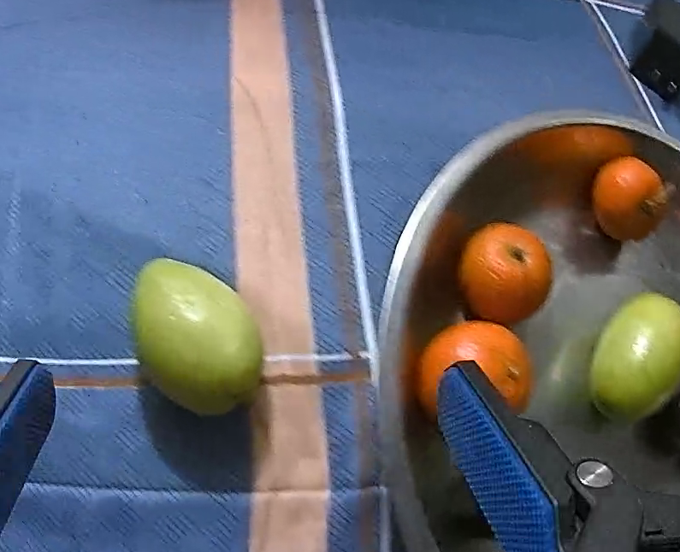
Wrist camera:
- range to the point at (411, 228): 0.17 m
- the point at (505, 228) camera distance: 0.19 m
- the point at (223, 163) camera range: 0.20 m
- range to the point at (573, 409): 0.19 m
